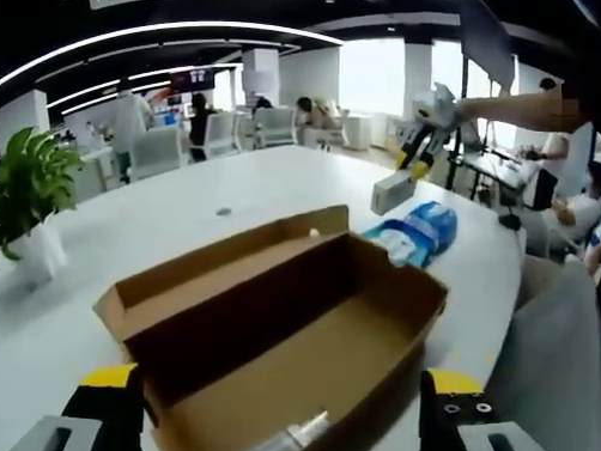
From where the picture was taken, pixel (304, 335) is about 28.4 centimeters away.
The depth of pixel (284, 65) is 558.7 centimeters.
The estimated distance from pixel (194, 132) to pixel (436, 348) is 279.4 centimeters.
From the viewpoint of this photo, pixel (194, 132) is 243.5 centimeters away.
